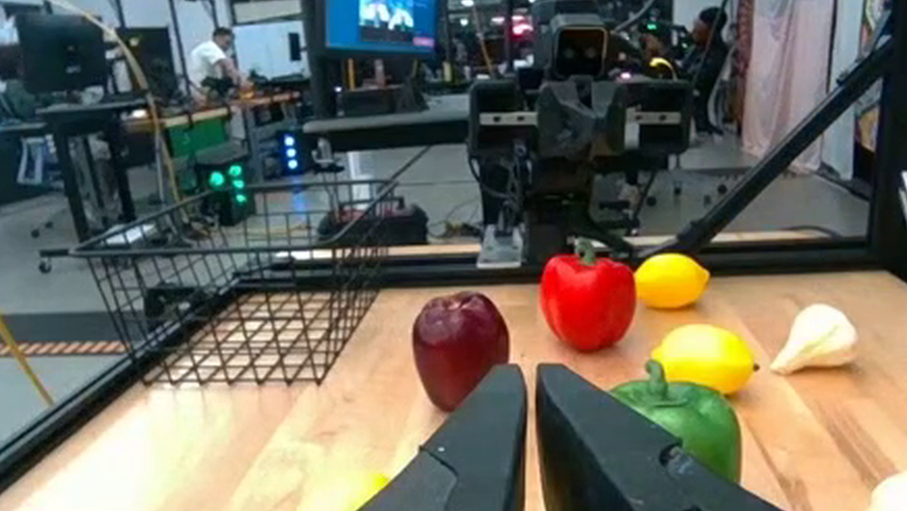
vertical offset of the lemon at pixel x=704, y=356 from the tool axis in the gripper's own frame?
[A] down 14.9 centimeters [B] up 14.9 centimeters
[A] down 14.9 centimeters
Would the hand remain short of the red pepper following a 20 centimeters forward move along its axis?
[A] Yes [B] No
[A] Yes
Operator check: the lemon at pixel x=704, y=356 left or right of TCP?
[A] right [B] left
[A] right
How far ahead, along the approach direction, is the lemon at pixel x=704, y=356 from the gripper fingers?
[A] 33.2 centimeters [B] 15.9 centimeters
[A] 33.2 centimeters
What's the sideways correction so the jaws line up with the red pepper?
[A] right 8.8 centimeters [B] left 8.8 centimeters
[A] right 8.8 centimeters
